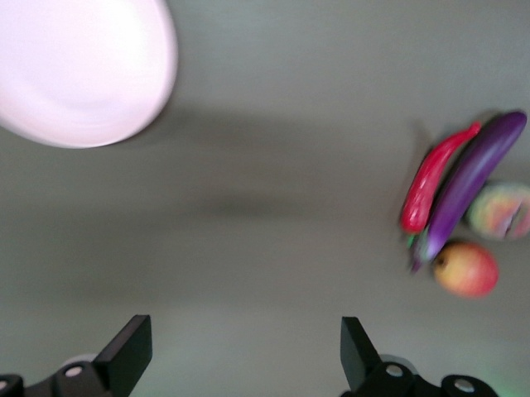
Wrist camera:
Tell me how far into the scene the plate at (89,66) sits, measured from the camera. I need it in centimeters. I'd say 32.9 cm.
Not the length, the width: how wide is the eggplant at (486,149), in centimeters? Maybe 4.0 cm.
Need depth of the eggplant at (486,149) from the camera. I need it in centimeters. That's 39.0 cm.
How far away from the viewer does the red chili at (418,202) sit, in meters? That's 0.422 m.
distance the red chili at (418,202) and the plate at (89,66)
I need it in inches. Somewhere around 16.5 in.
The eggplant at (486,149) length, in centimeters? About 22.5 cm, I think.
